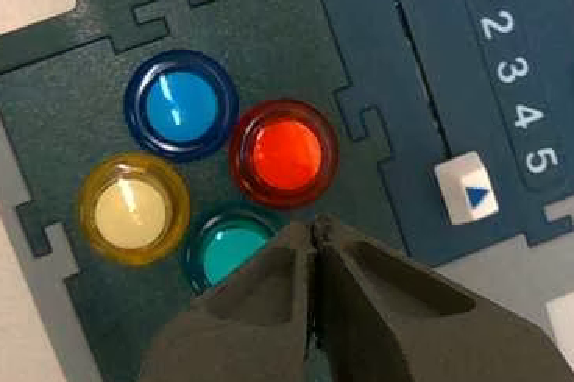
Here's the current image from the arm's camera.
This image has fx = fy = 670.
Q1. what depth is the red button at
A1. About 19.4 centimeters

Q2. the red button, width
A2. About 3.2 centimeters

